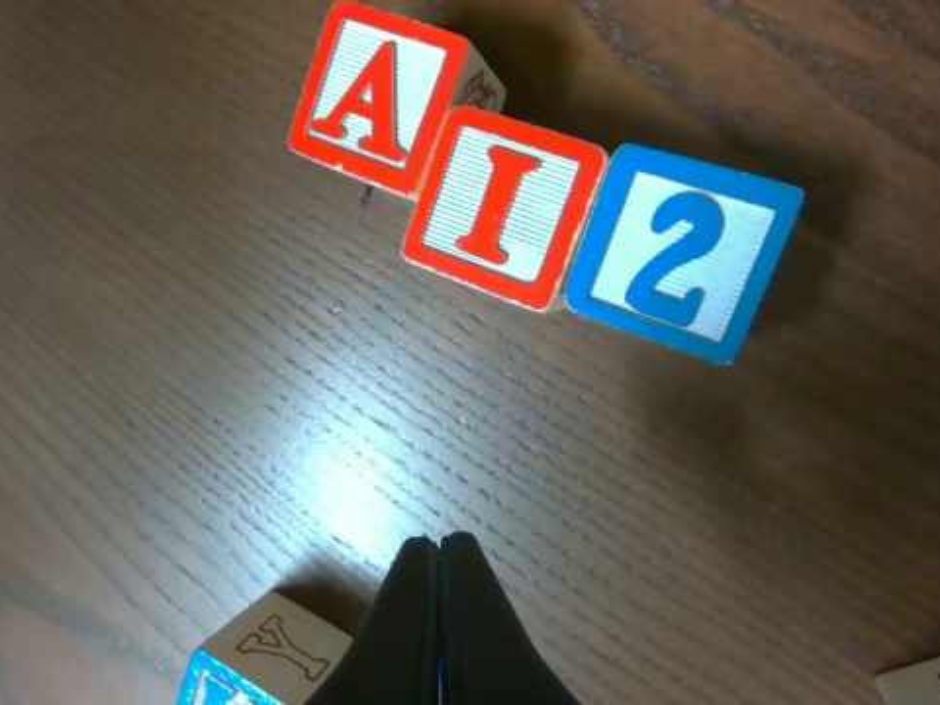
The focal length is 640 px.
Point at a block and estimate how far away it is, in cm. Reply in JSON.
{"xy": [692, 222], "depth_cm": 10.1}
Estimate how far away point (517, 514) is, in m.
0.147
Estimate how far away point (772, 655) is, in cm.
13.1
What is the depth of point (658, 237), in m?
0.104
